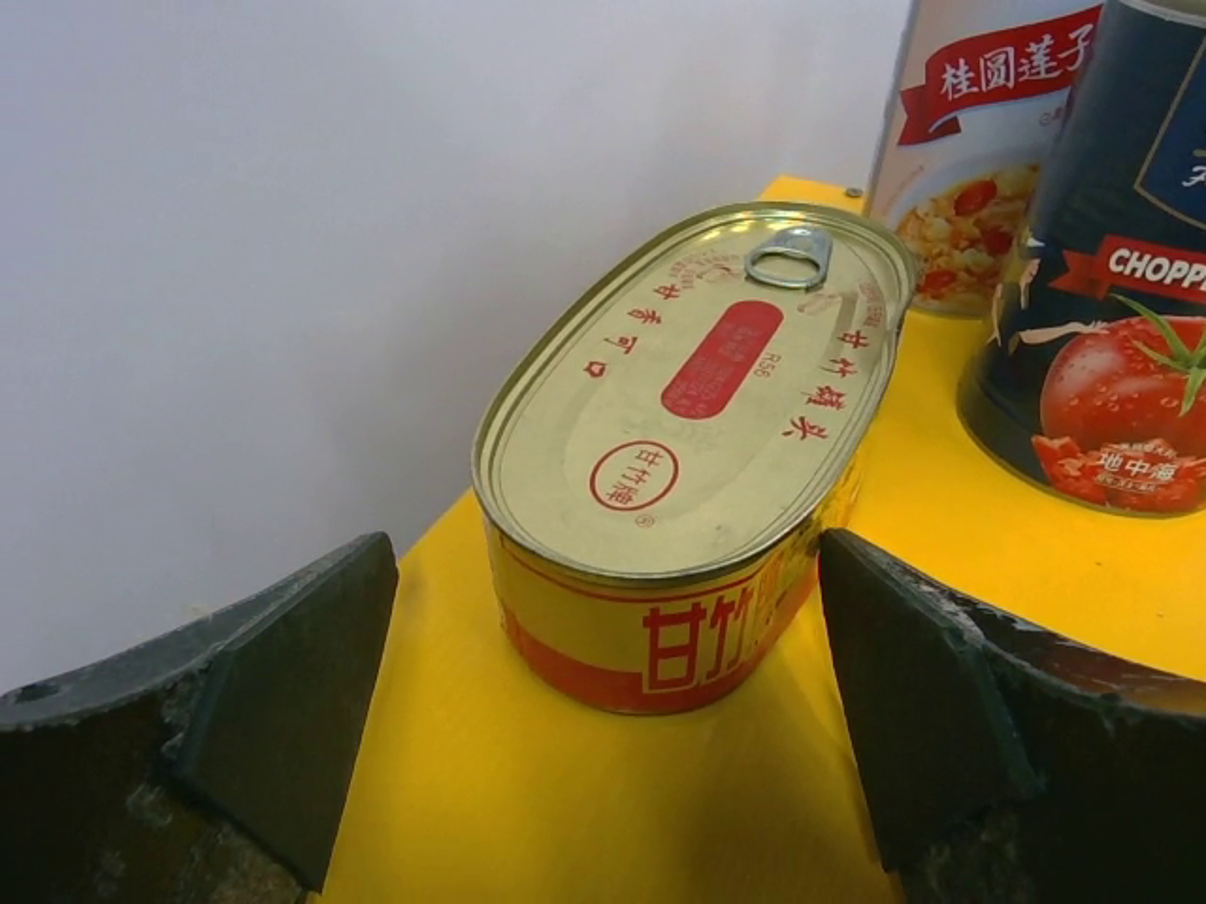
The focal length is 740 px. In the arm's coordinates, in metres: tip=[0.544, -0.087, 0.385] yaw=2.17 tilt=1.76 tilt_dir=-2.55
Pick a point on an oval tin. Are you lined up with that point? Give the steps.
Oval tin: at (664, 456)
Going straight down, the gripper lands at: (602, 545)
Gap right in the picture ≈ 0.012 m
Gap up in the picture ≈ -0.001 m
Picture right, in the arm's axes = (cos(yaw), sin(yaw)) = (cos(2.17), sin(2.17)) = (-0.564, 0.826)
Picture up, in the arm's axes = (-sin(yaw), cos(yaw)) = (-0.826, -0.564)
Move = gap right × picture right + gap up × picture up = 0.012 × (-0.564, 0.826) + (-0.001) × (-0.826, -0.564) = (-0.006, 0.010) m
New position = tip + move = (0.544, -0.087) + (-0.006, 0.010) = (0.538, -0.077) m
Length of the move = √((-0.006)² + 0.010²) = 0.012 m
Lined up (within 0.02 m)? 0.012 < 0.02, so yes
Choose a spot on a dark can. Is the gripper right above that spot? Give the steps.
Dark can: at (1082, 390)
Going straight down, the gripper lands at: (602, 545)
Gap right in the picture ≈ 0.111 m
Gap up in the picture ≈ 0.035 m
Picture right, in the arm's axes = (cos(yaw), sin(yaw)) = (cos(2.17), sin(2.17)) = (-0.564, 0.826)
Picture up, in the arm's axes = (-sin(yaw), cos(yaw)) = (-0.826, -0.564)
Move = gap right × picture right + gap up × picture up = 0.111 × (-0.564, 0.826) + 0.035 × (-0.826, -0.564) = (-0.092, 0.072) m
New position = tip + move = (0.544, -0.087) + (-0.092, 0.072) = (0.452, -0.015) m
Length of the move = √((-0.092)² + 0.072²) = 0.117 m
Lined up (within 0.02 m)? 0.117 ≥ 0.02, so no
